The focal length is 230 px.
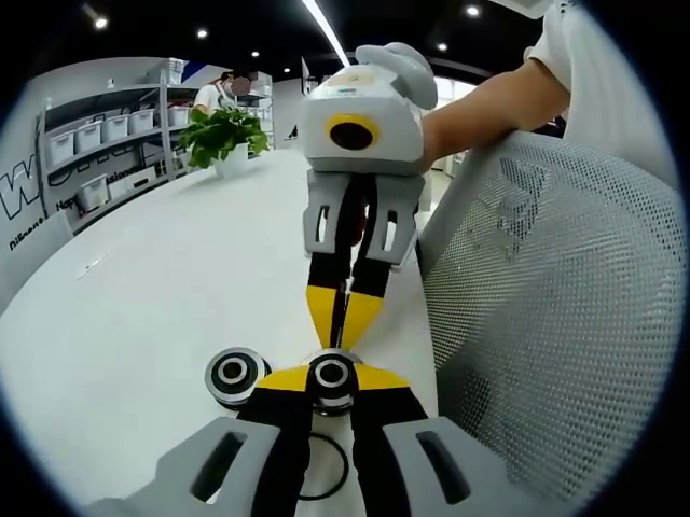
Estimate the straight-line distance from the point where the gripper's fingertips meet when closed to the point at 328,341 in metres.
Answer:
0.033

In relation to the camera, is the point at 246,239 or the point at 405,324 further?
the point at 246,239

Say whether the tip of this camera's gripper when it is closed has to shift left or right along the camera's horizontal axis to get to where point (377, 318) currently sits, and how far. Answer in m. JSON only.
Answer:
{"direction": "right", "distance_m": 0.027}

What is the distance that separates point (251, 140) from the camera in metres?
0.705

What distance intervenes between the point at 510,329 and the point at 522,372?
1.41 inches

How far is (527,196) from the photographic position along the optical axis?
0.479 feet

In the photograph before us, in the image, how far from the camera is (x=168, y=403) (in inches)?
4.10

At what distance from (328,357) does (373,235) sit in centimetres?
8.3

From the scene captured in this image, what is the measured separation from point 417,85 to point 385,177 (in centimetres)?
6.8

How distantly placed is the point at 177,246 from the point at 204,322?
210 mm

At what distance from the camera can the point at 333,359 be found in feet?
0.434

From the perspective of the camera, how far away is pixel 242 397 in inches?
4.19

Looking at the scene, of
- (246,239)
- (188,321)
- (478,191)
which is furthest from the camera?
(246,239)

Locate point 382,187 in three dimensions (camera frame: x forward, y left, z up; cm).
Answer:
(14.7, -2.8, 5.1)

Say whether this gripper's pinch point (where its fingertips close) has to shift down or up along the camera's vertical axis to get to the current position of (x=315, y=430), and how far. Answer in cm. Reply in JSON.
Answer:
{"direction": "down", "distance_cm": 3.9}

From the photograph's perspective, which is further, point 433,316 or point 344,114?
point 433,316

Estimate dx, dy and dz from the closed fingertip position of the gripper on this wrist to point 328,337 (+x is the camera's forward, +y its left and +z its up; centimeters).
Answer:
(3.0, 1.2, 1.0)

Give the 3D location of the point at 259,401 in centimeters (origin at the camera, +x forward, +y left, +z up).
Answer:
(7.3, 3.2, -5.4)

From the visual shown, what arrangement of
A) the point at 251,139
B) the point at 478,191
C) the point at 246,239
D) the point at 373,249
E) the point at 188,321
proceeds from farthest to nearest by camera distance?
the point at 251,139 → the point at 246,239 → the point at 478,191 → the point at 188,321 → the point at 373,249

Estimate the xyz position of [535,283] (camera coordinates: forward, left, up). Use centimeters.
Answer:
(12.2, -14.2, -1.5)

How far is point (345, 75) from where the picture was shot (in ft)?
0.314

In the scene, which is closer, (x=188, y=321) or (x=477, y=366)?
(x=477, y=366)

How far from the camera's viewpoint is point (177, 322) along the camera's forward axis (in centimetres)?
17.2

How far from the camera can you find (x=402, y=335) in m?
0.169

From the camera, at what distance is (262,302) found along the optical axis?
202 mm

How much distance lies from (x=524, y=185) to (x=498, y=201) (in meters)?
0.035

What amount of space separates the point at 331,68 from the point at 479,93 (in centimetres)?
594.3
